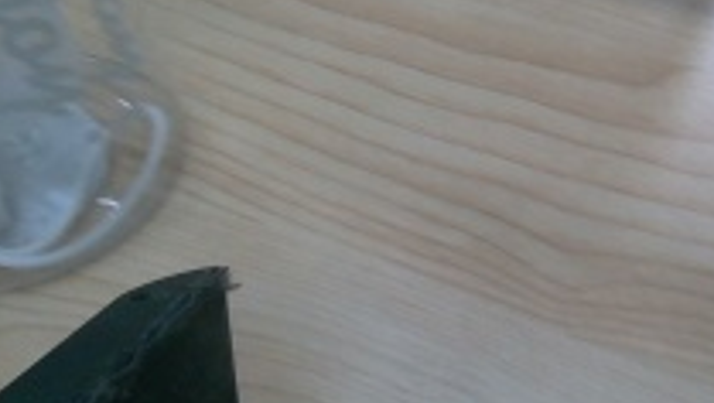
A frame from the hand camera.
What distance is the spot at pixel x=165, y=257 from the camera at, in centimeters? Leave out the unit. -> 16.1
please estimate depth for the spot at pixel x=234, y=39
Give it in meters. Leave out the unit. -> 0.201
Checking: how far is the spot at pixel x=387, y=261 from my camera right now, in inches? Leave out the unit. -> 6.1
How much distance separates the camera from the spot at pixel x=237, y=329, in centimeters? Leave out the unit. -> 14.9
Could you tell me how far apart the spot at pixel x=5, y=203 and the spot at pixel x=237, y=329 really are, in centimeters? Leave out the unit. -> 5.4
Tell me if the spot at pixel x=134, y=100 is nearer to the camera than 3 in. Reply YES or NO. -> NO.
